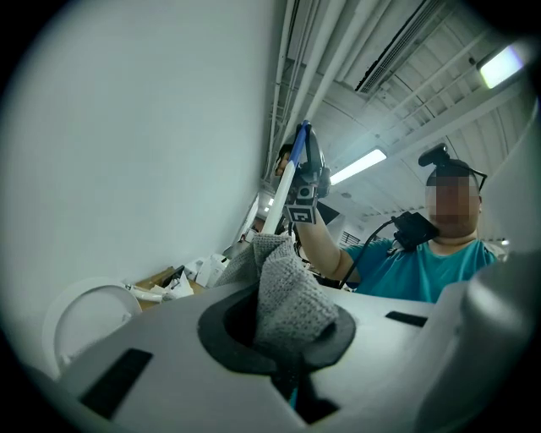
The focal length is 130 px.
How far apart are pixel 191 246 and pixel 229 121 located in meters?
1.181

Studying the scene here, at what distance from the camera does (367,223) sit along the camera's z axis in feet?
10.765

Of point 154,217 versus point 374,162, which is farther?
point 374,162

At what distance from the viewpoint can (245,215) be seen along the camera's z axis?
4064 mm

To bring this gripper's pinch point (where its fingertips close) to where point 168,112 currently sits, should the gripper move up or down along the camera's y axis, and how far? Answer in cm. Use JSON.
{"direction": "up", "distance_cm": 46.4}

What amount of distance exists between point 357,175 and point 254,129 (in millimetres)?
1920

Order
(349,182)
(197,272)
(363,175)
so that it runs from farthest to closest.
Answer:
(349,182) > (363,175) > (197,272)

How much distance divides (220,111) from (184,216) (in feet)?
2.525

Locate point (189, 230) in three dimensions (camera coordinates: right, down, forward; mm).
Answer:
(-703, 137, 1003)

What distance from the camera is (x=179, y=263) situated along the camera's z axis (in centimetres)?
97.9

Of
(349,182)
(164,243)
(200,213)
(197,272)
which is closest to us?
(164,243)

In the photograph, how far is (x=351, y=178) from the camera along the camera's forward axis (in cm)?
214.0

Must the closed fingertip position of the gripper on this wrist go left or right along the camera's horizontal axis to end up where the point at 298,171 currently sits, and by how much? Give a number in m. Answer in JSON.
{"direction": "right", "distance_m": 0.052}

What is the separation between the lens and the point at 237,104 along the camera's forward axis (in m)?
0.744

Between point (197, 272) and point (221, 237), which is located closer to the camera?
point (197, 272)

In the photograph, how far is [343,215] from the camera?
11.786 ft

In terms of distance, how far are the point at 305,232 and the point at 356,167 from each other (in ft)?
5.673

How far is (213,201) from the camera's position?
4.132ft

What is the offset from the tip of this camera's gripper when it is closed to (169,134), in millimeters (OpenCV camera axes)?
(-447, -407, 303)

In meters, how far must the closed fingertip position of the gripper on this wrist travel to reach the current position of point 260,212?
6.583

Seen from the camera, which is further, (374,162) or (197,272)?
(374,162)

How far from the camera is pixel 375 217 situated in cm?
279.3

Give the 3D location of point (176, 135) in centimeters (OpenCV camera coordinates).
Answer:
(-43.3, -36.6, 45.2)

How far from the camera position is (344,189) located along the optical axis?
256.5 centimetres

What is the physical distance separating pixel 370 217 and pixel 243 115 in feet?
12.132

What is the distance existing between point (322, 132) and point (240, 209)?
2213 mm

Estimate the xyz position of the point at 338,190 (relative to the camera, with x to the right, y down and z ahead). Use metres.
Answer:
(1.576, -0.556, 2.701)
